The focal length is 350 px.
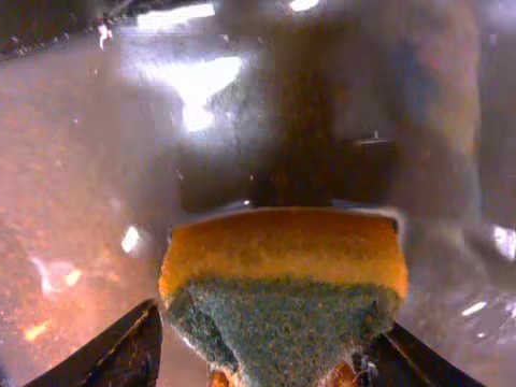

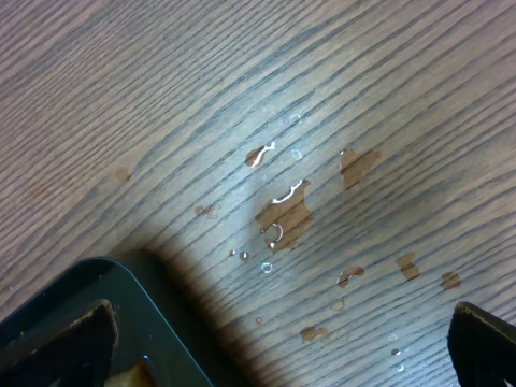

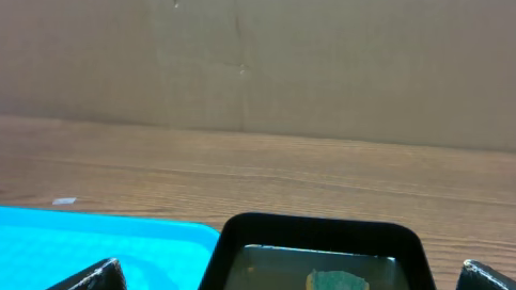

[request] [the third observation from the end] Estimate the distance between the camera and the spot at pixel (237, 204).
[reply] about 0.091 meters
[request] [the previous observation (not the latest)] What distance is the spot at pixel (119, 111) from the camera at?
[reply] about 0.224 meters
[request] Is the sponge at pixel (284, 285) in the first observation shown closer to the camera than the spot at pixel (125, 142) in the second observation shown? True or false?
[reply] true
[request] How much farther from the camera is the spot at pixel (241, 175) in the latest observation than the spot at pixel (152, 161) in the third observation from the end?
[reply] 0.425 meters
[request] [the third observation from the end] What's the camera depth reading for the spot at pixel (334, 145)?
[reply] about 0.083 meters
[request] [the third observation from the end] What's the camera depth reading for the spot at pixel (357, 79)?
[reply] about 0.077 meters
